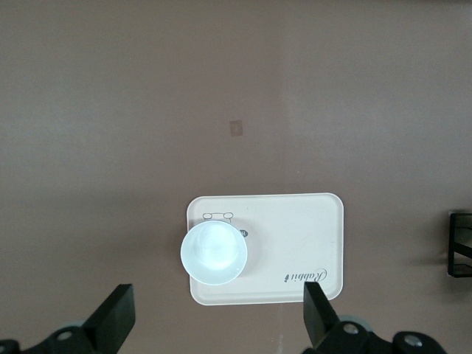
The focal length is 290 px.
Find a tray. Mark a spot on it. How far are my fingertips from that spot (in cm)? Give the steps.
Where the fingertips would meet: at (220, 288), depth ~ 16.4 cm
Tray: at (295, 243), depth ~ 57.0 cm
Forward = object depth - fingertip depth = 57.0 - 16.4 = 40.6 cm
Right of the fingertips ~ 12.4 cm
Down from the fingertips ~ 6.3 cm
Distance = sqrt(forward**2 + right**2 + down**2) = sqrt(40.6**2 + 12.4**2 + 6.3**2) = 42.9 cm
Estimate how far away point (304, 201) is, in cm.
56.3
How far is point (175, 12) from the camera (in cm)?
52.9
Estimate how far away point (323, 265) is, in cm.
57.5
